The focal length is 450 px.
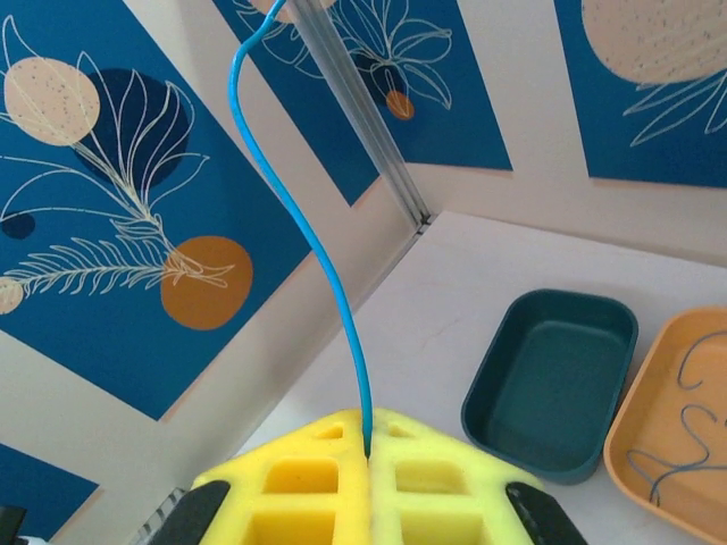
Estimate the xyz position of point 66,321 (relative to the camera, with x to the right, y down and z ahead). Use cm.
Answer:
(-41.3, 6.9, 62.0)

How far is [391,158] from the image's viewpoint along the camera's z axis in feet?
2.971

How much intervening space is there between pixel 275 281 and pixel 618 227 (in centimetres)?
57.6

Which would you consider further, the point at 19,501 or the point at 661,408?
the point at 19,501

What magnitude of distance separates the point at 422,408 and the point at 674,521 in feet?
1.091

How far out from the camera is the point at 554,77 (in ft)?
1.816

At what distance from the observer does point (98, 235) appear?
62.0cm

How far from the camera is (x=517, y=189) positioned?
2.486 feet

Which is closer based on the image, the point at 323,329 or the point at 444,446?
the point at 444,446

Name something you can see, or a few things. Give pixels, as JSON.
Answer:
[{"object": "thin blue cable", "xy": [304, 221]}]

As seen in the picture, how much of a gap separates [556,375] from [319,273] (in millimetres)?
469

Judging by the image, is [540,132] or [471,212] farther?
[471,212]

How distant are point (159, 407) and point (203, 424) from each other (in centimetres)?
9.4

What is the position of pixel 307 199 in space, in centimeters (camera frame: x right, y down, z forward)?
(-10.0, -13.6, 82.8)

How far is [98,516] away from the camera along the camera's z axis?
2.339 ft

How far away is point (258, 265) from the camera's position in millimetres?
795

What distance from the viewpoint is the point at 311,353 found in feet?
3.024

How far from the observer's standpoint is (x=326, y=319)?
3.036 ft
